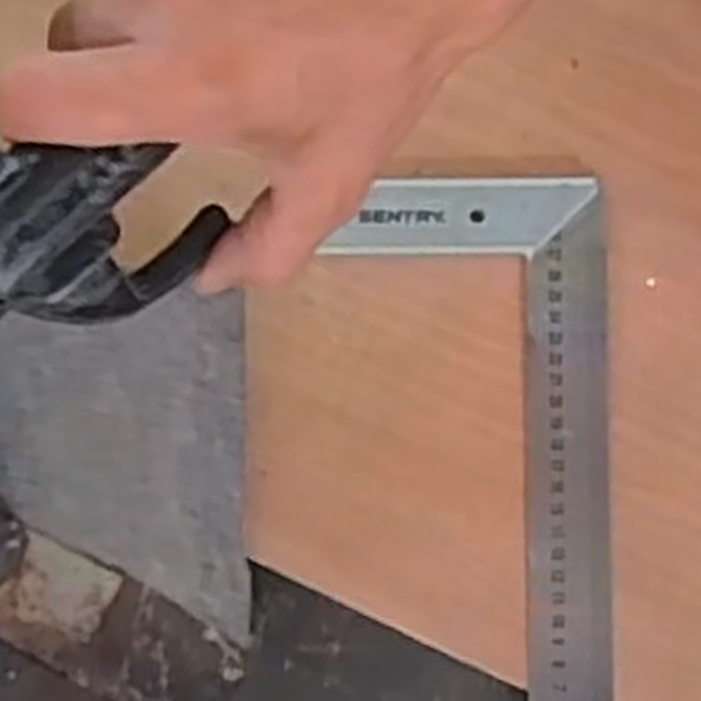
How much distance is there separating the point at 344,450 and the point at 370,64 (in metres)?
0.22

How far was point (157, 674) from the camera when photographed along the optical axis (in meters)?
0.55

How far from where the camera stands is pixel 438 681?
0.53 metres

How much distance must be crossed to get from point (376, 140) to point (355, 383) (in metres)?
0.20

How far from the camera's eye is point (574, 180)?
0.58m

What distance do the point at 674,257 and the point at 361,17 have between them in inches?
10.10

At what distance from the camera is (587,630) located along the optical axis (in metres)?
0.52

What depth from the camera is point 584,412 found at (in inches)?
21.53

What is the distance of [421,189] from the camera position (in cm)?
58.5

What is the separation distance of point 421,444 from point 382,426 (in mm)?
20

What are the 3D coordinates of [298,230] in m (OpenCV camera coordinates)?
(-0.016, -0.038, 0.408)

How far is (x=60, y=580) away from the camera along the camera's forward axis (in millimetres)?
577

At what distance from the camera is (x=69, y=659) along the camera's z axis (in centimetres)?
56.1

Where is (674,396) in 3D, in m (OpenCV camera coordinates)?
(0.148, 0.020, 0.546)

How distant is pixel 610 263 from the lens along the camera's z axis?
1.875 feet

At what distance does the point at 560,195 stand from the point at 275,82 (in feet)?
0.79

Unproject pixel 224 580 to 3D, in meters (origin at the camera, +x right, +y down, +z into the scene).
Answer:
(-0.055, 0.101, 0.534)

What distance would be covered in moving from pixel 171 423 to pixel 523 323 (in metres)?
0.17
